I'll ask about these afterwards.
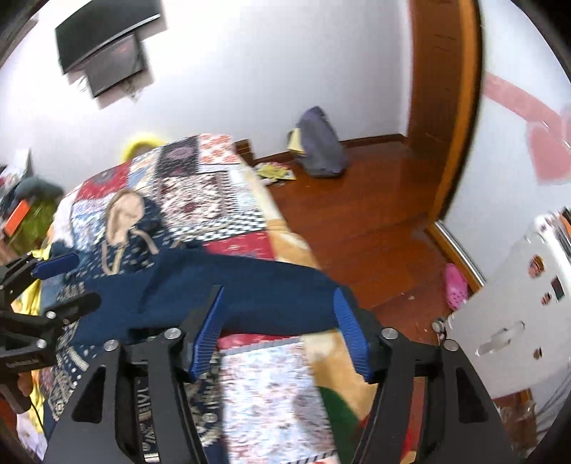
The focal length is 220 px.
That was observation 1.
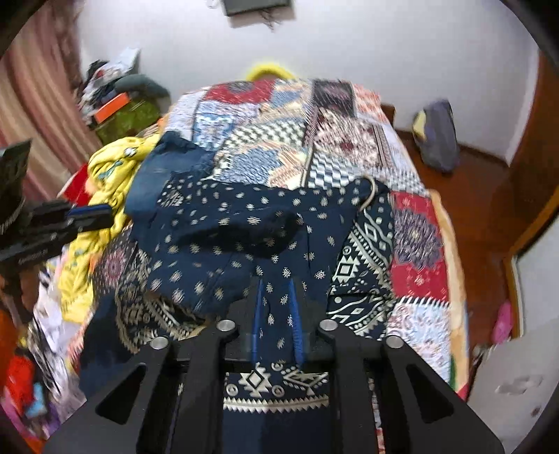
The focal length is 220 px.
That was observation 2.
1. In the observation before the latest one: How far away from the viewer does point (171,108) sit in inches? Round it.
43 inches, roughly.
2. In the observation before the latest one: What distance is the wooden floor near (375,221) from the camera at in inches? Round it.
I'd say 43 inches.
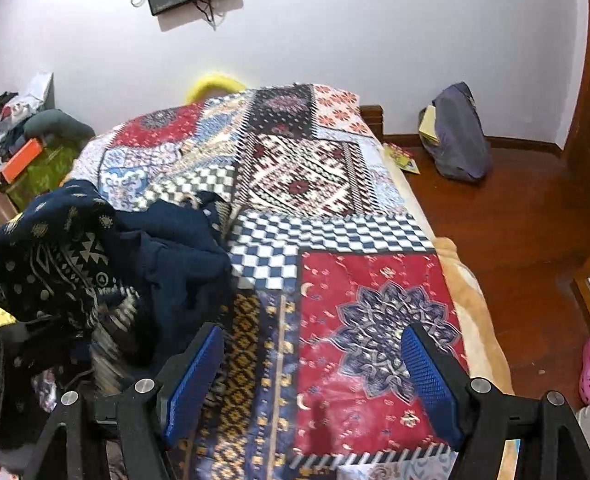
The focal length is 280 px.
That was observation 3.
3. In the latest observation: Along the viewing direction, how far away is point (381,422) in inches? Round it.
Its depth is about 7 inches.
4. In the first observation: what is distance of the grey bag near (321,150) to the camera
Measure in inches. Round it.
About 51 inches.
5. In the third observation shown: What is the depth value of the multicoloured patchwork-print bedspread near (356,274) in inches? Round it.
It's roughly 11 inches from the lens.
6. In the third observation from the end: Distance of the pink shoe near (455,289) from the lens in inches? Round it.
27 inches, roughly.
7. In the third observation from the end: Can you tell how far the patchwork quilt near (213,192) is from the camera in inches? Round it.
Its depth is about 22 inches.
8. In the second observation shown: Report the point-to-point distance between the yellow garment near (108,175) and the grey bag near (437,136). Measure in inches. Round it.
Straight line: 65 inches.
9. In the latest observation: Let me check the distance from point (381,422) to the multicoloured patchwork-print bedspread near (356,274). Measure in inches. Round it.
Around 6 inches, point to point.
